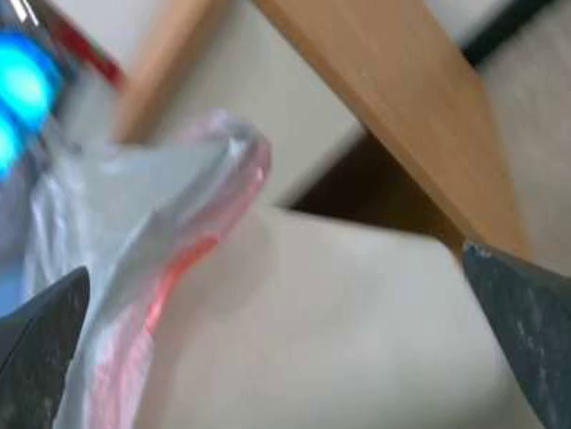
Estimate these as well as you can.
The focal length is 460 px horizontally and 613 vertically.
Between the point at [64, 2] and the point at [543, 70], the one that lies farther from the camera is the point at [64, 2].
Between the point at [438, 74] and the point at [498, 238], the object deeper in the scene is the point at [438, 74].
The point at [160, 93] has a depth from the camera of 0.408m.
